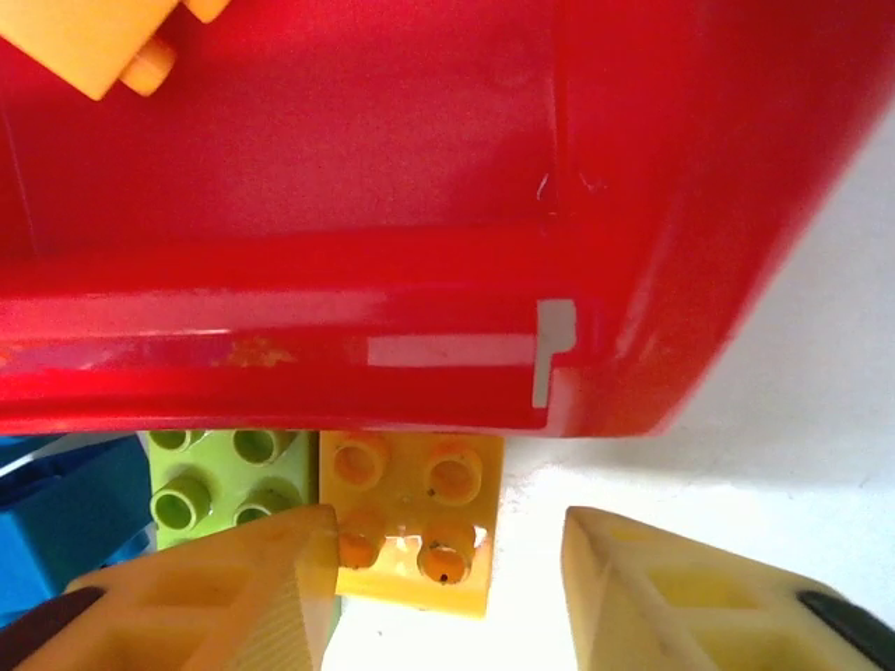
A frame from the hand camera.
Seen from the camera, which direction should I sweep my arm to get from the yellow-orange square brick at pixel (x=414, y=538) over to the lime green brick at pixel (x=224, y=482): left or right?
Left.
If the arm swaps the places of the yellow-orange square brick at pixel (x=414, y=538) and the lime green brick at pixel (x=224, y=482), which way does the lime green brick at pixel (x=224, y=482) travel in the image, left or right?
Right.
